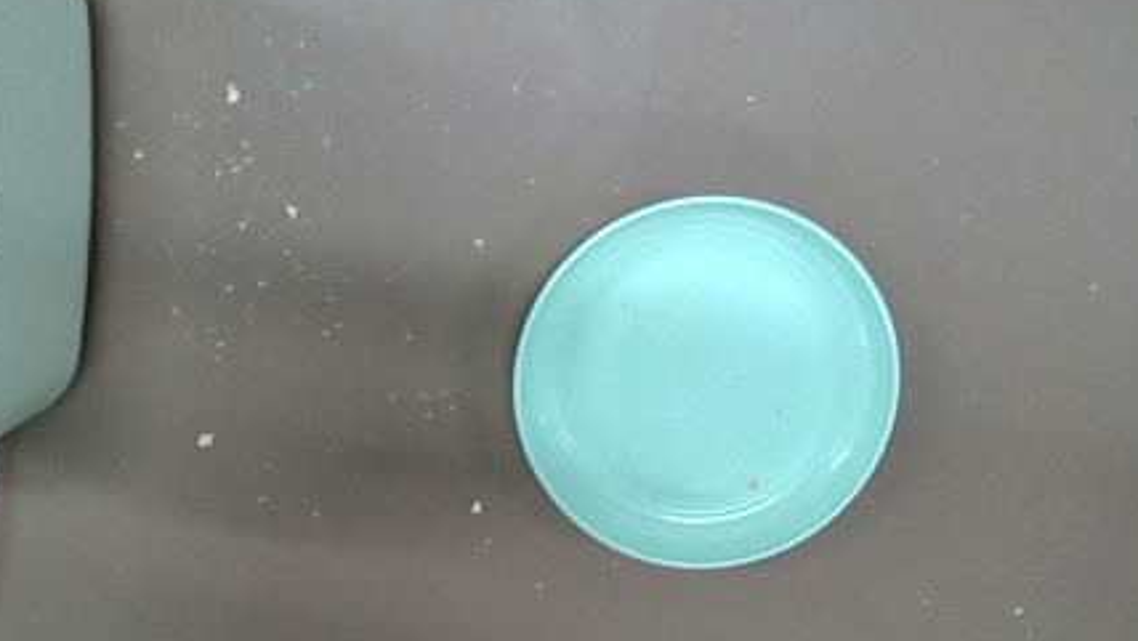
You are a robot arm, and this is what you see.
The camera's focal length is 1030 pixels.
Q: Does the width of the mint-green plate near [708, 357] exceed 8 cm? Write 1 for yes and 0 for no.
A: 1
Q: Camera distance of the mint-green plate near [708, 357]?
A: 0.545 m
